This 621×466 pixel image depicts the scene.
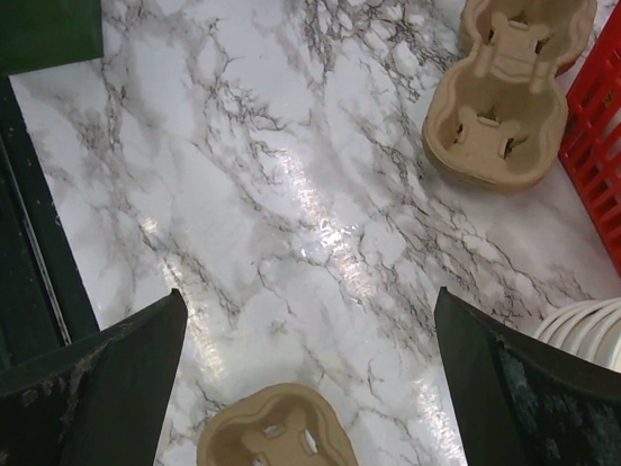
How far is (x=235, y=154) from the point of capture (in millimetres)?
425

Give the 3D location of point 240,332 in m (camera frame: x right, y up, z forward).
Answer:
(-0.060, -0.086, 0.379)

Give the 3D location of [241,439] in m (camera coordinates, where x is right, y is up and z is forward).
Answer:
(-0.055, -0.166, 0.349)

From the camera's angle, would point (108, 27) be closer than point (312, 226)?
No

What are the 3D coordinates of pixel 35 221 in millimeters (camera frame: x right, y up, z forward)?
(-261, 11, 426)

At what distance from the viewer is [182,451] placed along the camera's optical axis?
0.356m

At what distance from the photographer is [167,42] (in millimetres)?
467

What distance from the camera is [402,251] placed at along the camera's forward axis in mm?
386

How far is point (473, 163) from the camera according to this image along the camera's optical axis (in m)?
0.338

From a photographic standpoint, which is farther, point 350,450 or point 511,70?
point 511,70

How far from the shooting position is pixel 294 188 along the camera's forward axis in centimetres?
41.1

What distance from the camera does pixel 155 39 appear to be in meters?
0.469

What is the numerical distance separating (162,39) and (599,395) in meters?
0.504

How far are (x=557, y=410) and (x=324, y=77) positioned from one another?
0.414 metres

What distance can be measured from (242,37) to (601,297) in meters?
0.418

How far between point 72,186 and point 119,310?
13.3 centimetres

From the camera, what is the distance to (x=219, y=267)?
396mm

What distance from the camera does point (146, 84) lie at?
1.493 feet

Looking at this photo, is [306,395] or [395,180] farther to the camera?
[395,180]

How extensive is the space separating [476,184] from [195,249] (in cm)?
24.8

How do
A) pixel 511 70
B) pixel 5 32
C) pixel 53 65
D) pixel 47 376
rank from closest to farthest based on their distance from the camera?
1. pixel 47 376
2. pixel 511 70
3. pixel 5 32
4. pixel 53 65

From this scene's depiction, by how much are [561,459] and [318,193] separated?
0.349 m

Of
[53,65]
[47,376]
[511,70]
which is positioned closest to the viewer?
[47,376]
